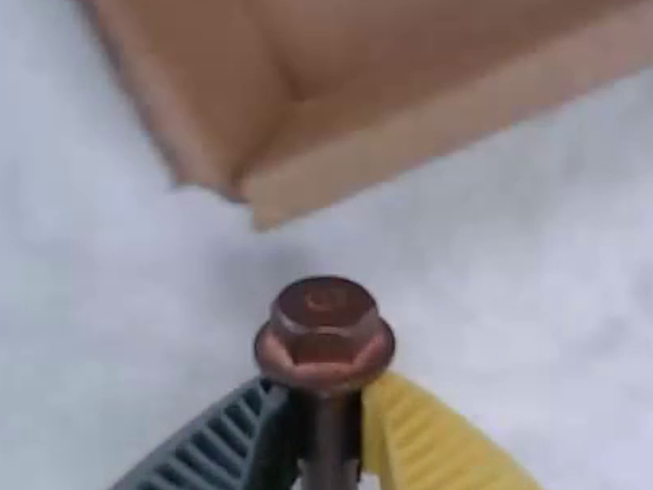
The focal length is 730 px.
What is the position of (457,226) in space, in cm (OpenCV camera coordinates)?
(2.5, -0.4, 14.0)

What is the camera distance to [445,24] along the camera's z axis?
0.136m

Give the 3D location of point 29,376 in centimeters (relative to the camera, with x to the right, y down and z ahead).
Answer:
(-6.6, 2.9, 16.5)

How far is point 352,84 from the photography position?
0.460 ft

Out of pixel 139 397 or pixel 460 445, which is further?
pixel 139 397

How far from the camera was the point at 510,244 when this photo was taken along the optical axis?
13.9 cm

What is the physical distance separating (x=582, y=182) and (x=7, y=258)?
0.384 feet

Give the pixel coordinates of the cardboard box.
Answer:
[518, 50]

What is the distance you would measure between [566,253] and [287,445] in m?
0.065

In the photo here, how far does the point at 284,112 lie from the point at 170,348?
0.187 feet

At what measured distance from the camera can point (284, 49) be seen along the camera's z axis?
0.464 ft

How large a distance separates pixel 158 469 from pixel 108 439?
0.072m

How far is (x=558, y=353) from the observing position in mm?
146

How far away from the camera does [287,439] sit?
116 millimetres

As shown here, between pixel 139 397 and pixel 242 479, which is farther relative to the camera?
pixel 139 397

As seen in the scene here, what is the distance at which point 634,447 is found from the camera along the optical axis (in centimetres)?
15.0

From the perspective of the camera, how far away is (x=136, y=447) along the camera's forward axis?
0.168m

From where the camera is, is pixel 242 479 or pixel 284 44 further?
pixel 284 44
